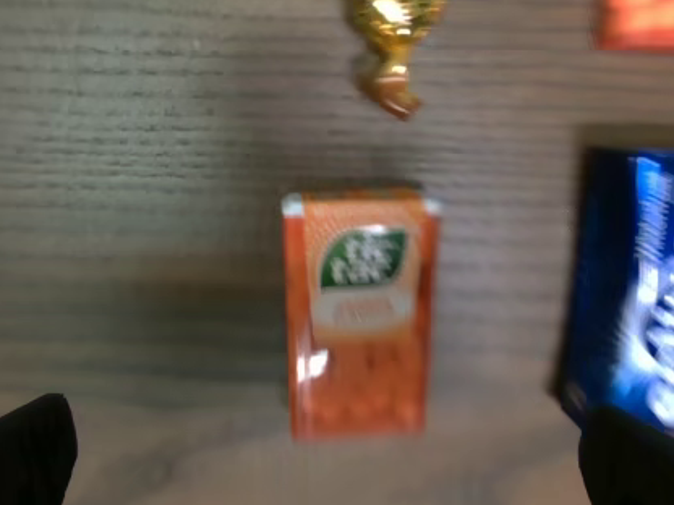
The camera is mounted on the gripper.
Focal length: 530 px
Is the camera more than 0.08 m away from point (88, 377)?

Yes

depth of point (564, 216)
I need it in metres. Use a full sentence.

The distance between the lens and point (564, 216) is 0.151 m.

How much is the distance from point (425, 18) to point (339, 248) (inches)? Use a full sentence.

distance from point (425, 18) to point (339, 248) is roughly 2.3 in

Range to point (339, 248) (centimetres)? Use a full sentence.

The estimated depth of point (339, 248) from the camera is 12.3 cm.

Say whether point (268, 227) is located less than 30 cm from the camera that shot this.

Yes

